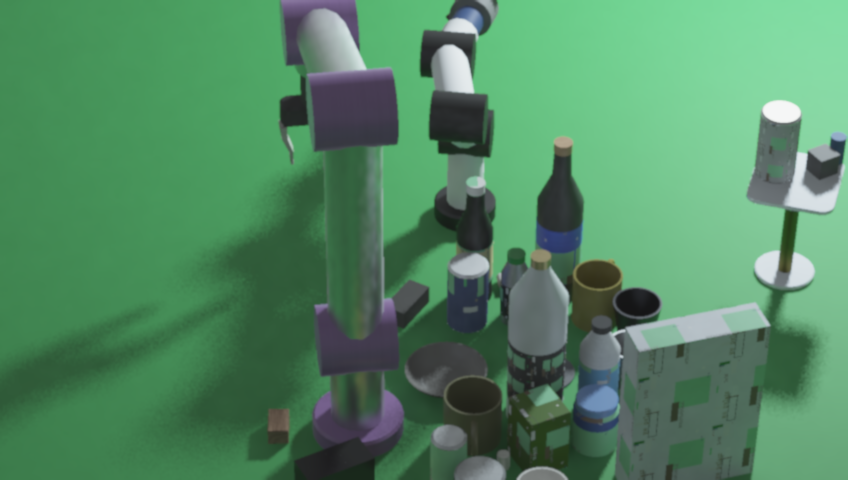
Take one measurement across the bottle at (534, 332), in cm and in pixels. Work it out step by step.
Physical size ~ 8.7 cm
Endpoints: (508, 332), (566, 334)
Size in pixels = sqrt((566 - 508)**2 + (334 - 332)**2) = 58 px
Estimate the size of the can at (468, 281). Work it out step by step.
Physical size ~ 13.4 cm
Endpoints: (468, 252), (468, 333)
Size in pixels = 333 - 252 = 81 px
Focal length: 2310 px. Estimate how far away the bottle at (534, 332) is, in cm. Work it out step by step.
Distance = focal length * physical size / size in pixels = 2310 * 8.7 / 58 = 346.5 cm
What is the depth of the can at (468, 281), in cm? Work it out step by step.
Distance = focal length * physical size / size in pixels = 2310 * 13.4 / 81 = 382.1 cm
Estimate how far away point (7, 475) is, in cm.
346.8
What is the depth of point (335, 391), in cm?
346.7
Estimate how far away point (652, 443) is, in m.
3.373
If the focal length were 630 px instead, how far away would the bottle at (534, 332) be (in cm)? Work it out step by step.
Distance = focal length * physical size / size in pixels = 630 * 8.7 / 58 = 94.5 cm
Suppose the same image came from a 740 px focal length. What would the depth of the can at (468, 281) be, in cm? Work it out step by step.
Distance = focal length * physical size / size in pixels = 740 * 13.4 / 81 = 122.4 cm
